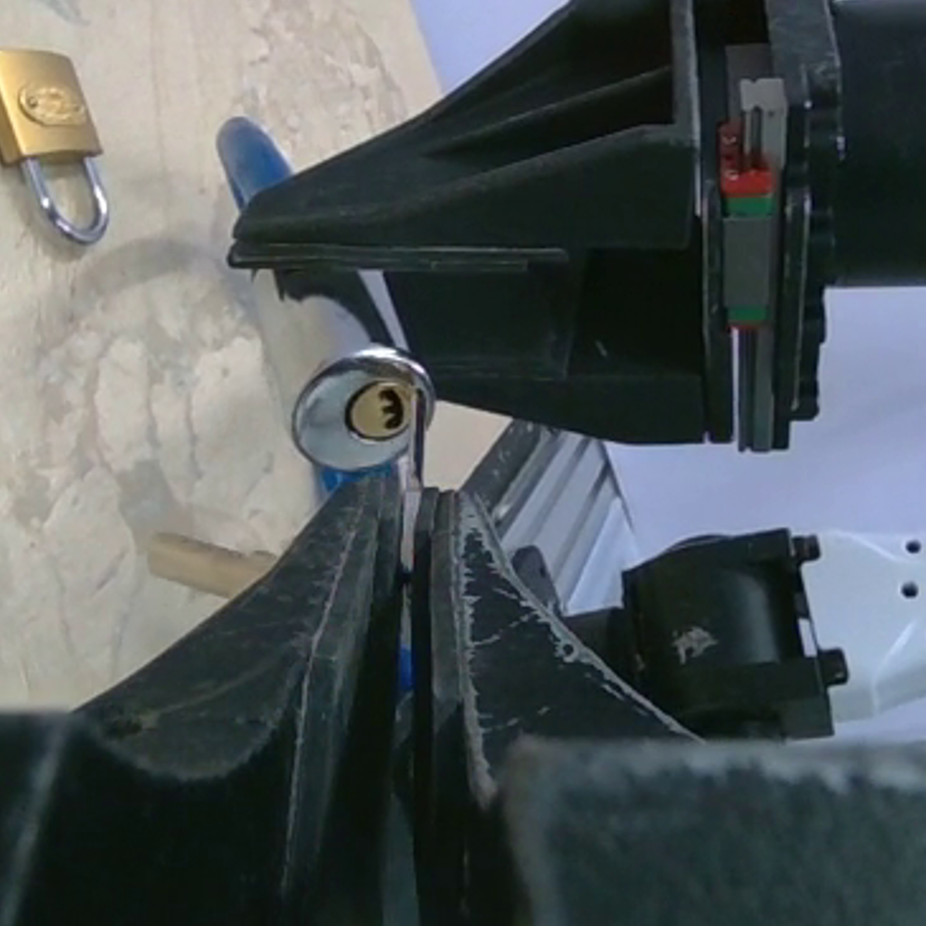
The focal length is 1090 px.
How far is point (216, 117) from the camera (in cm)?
42.4
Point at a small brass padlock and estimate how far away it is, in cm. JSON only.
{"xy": [29, 90], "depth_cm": 31.1}
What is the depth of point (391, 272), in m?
0.19
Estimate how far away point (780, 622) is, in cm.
41.1
